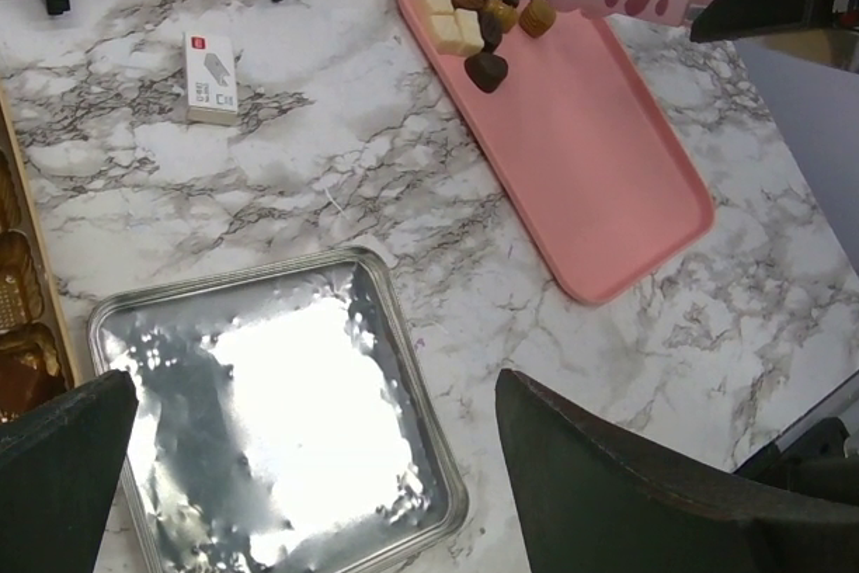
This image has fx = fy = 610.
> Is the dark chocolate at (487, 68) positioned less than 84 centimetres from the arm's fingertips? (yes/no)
yes
